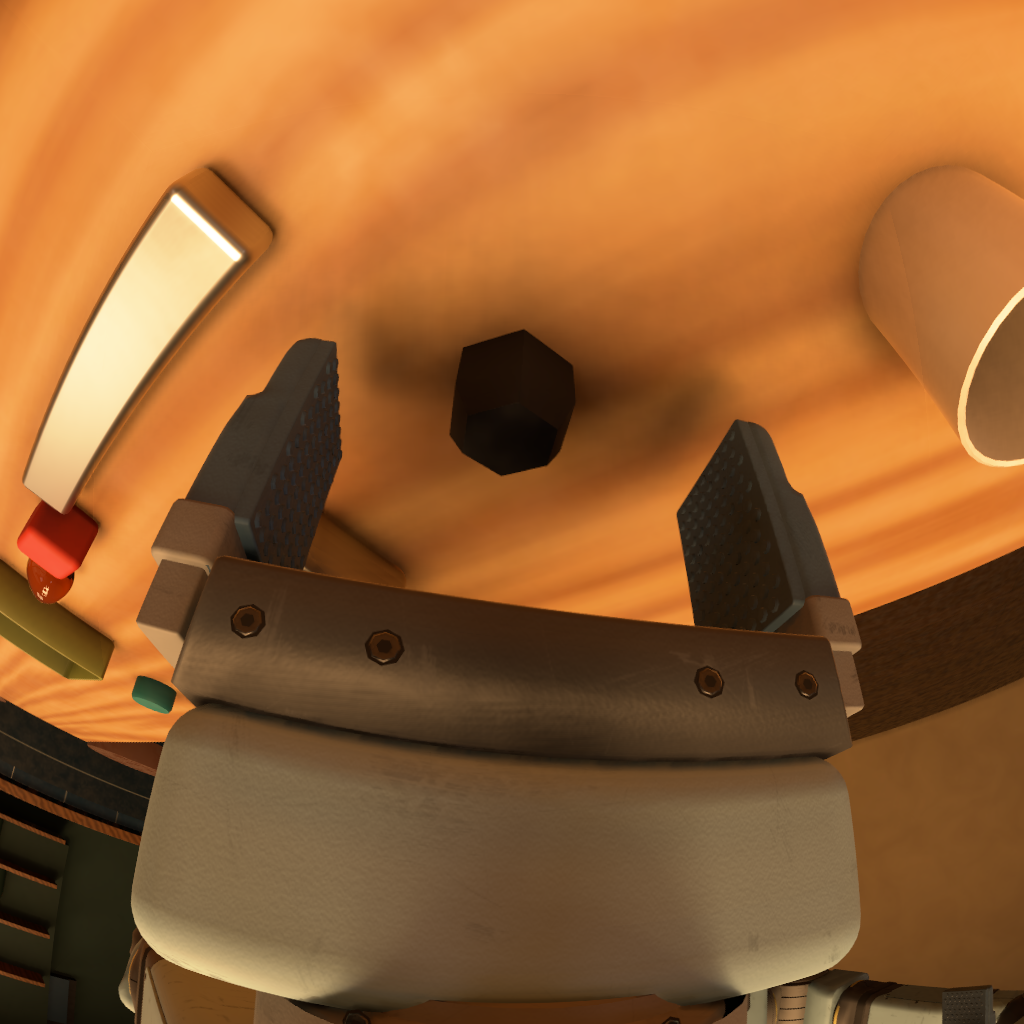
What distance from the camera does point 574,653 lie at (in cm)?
6.6

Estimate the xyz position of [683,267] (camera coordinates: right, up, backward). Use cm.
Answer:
(4.3, 6.1, -12.0)

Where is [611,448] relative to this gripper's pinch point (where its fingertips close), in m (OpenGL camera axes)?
(0.028, 0.002, -0.040)

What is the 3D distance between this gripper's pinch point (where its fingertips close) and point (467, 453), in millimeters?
18

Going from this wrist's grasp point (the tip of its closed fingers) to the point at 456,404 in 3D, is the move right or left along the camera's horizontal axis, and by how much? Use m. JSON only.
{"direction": "left", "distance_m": 0.018}

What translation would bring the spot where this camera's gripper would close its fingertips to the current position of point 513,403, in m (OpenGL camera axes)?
(-0.004, 0.007, 0.005)

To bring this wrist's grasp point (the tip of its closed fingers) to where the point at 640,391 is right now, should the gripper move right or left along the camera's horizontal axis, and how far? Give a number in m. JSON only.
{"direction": "right", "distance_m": 0.034}

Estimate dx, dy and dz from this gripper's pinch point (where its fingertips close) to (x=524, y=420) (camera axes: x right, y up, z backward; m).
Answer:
(-0.001, 0.003, 0.001)

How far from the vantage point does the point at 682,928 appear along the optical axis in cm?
4.5

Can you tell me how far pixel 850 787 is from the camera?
3.178 metres

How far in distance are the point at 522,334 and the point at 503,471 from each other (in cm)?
3.7

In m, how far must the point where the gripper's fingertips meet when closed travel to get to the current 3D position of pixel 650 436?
0.053

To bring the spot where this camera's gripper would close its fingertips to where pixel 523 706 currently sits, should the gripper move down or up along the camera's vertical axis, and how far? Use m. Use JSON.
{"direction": "down", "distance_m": 0.042}

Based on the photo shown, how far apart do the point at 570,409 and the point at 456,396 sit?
2.9 cm

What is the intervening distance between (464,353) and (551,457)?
0.121 ft

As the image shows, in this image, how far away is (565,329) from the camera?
137mm

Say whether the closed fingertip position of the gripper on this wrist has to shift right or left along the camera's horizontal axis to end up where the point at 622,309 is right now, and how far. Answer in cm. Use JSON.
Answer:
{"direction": "right", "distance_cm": 2.5}

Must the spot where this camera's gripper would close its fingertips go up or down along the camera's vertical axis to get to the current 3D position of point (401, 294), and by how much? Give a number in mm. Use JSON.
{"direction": "up", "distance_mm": 38}

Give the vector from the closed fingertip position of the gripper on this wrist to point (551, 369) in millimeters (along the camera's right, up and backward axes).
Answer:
(6, 18, -5)

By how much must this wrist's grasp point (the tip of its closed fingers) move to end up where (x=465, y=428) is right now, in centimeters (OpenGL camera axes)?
(-1.6, 0.2, -0.2)
